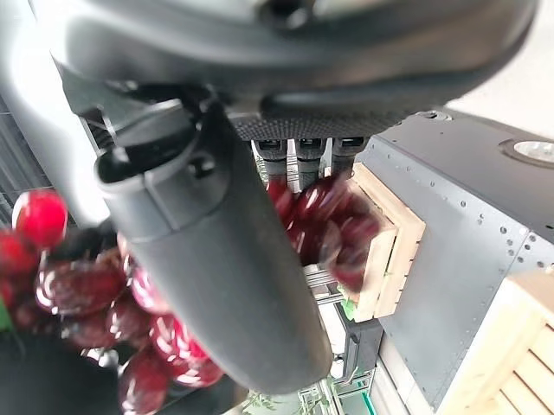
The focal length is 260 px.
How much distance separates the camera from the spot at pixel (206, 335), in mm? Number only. 66
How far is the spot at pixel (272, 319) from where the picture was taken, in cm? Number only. 6.7
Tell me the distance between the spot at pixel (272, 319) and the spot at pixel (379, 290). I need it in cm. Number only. 75.5
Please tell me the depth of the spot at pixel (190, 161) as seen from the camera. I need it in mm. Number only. 51
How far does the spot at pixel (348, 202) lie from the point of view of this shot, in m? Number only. 0.123
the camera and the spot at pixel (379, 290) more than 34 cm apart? yes
